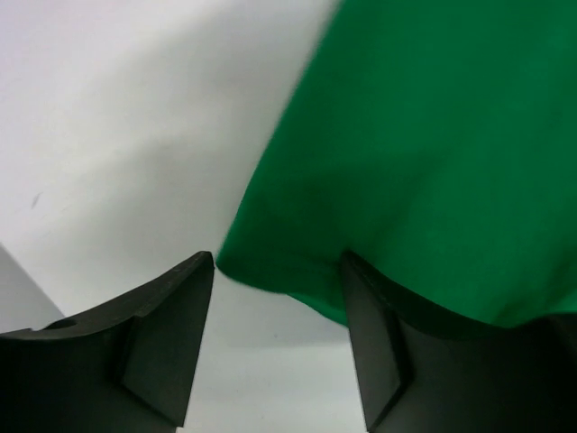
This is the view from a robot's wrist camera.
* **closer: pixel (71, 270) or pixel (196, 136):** Pixel (196, 136).
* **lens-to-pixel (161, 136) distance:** 142mm.
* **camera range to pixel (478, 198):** 125mm.
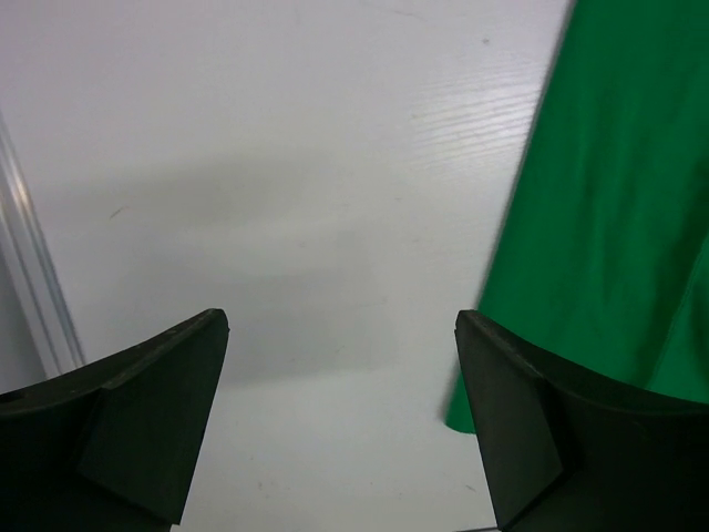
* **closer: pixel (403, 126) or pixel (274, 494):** Pixel (403, 126).
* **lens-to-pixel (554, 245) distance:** 256mm.
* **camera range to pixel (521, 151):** 247mm.
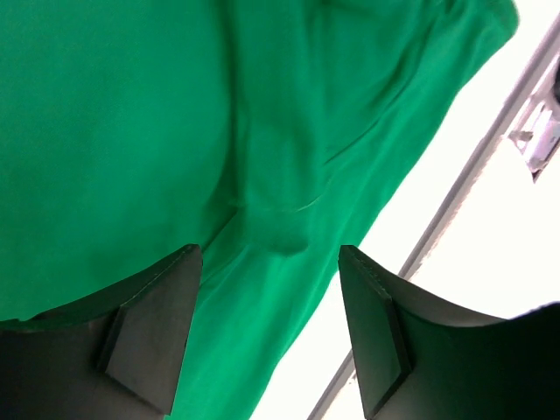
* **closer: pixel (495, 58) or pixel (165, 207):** Pixel (165, 207).
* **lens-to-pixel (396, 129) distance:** 225mm.
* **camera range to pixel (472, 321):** 63mm.
